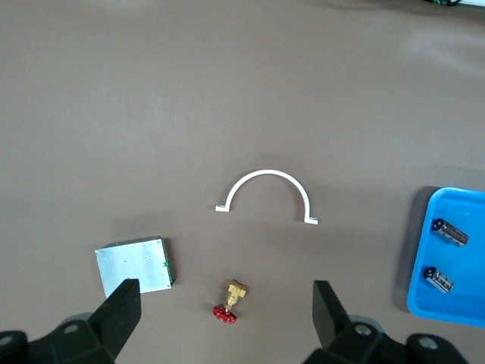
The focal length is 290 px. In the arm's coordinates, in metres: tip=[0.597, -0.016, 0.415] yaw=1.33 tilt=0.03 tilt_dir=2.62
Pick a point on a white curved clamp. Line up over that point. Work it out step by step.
White curved clamp: at (311, 220)
Spot straight below the gripper: (238, 204)
Offset right in the image ≈ 0.139 m
Offset up in the image ≈ -0.031 m
Image right, in the arm's axes = (cos(yaw), sin(yaw)) = (cos(1.33), sin(1.33)) = (0.238, 0.971)
Image up, in the arm's axes = (-sin(yaw), cos(yaw)) = (-0.971, 0.238)
Move = offset right × image right + offset up × image up = 0.139 × (0.238, 0.971) + (-0.031) × (-0.971, 0.238) = (0.063, 0.128) m
Goal = tip + move = (0.597, -0.016) + (0.063, 0.128) = (0.660, 0.112) m
Distance to move = √(0.063² + 0.128²) = 0.143 m
Lined up before the move (within 0.02 m)? 0.143 ≥ 0.02, so no
